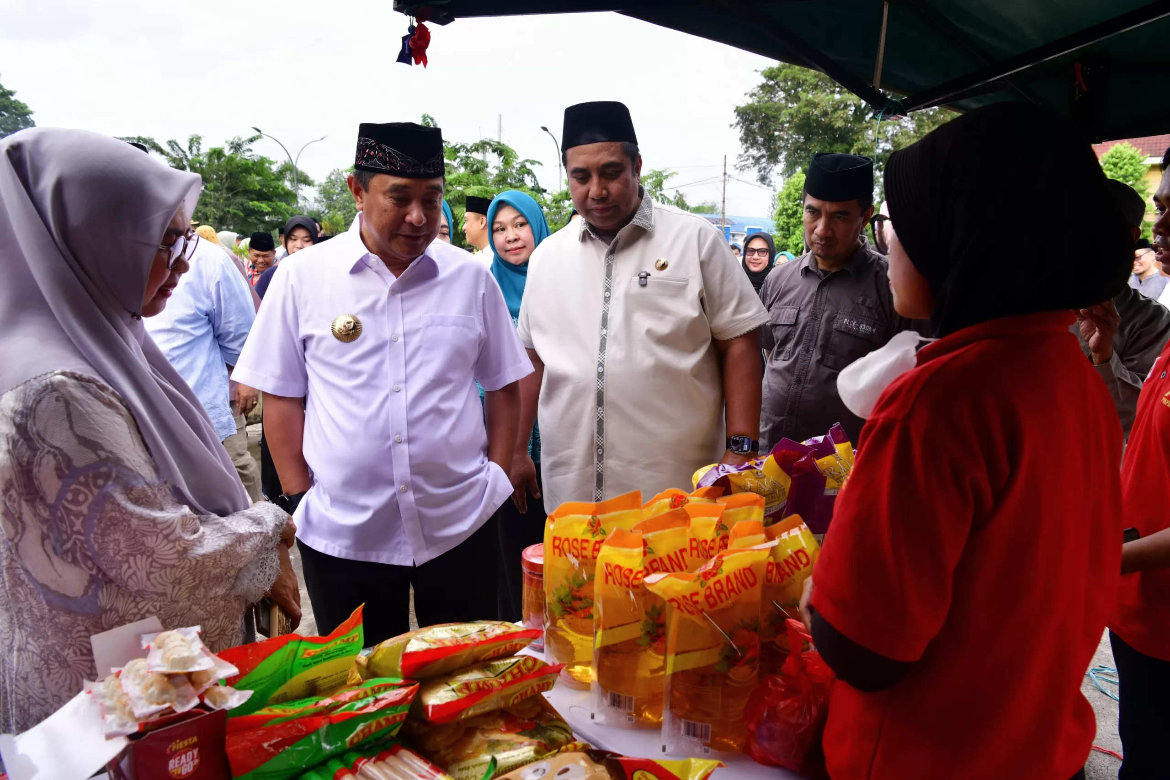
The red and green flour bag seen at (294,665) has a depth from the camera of 100.0 centimetres.
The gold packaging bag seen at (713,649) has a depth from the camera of 107.1 centimetres.
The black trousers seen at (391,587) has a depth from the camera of 176.7 centimetres.
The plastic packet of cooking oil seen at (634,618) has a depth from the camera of 111.6 centimetres.
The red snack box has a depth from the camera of 86.5 centimetres.
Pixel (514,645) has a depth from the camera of 110.9 centimetres.
